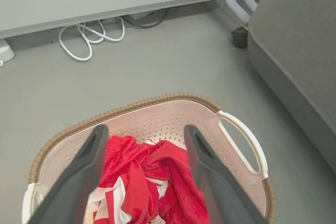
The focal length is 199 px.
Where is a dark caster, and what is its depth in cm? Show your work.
Pixel: (239, 37)
Opposite edges: (239, 27), (239, 48)
Size in pixels = 48 - 27 = 21 px
True size ≈ 6.3 cm
Depth = focal length × true size / size in pixels = 199 × 6.3 / 21 = 59.7 cm
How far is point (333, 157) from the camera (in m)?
0.379
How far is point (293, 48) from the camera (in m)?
0.390
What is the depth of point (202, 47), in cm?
61.9
